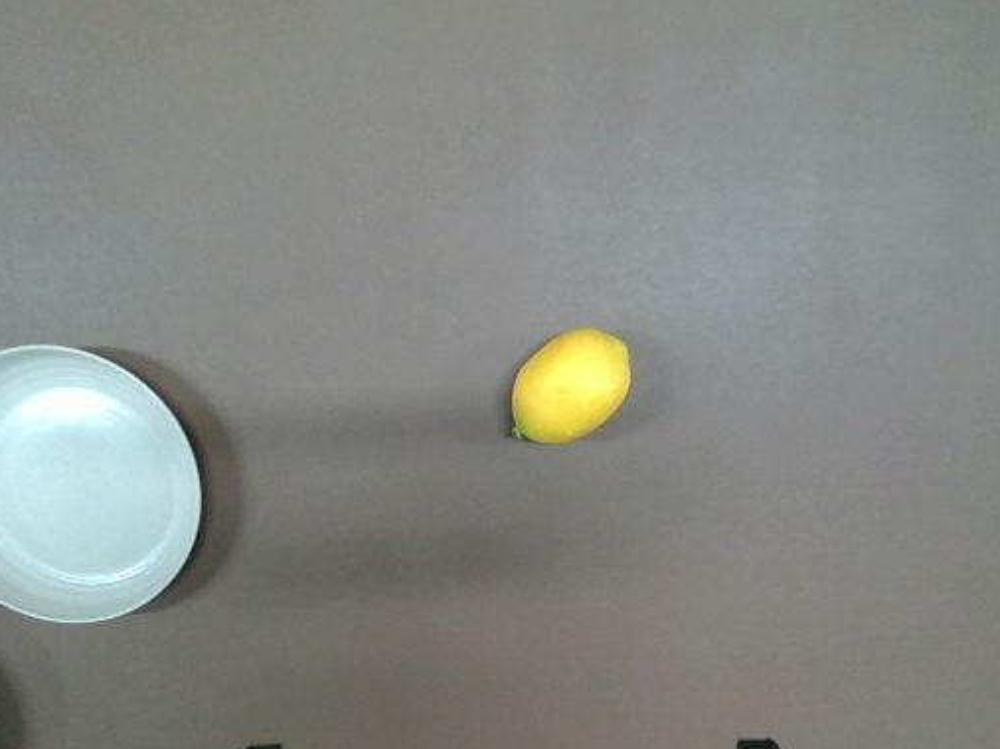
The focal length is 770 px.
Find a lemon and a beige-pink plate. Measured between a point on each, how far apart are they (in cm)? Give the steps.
Lemon: at (572, 388), depth ≈ 47.4 cm
Beige-pink plate: at (62, 483), depth ≈ 55.2 cm
Gap in the image plane ≈ 37.5 cm
Depth gap = 55.2 − 47.4 = 7.8 cm
Distance = √(gap in the image plane² + depth gap²) = √(37.5² + 7.8²) = 38.3 cm
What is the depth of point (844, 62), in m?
0.50
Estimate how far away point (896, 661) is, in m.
0.58
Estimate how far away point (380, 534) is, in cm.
56.4
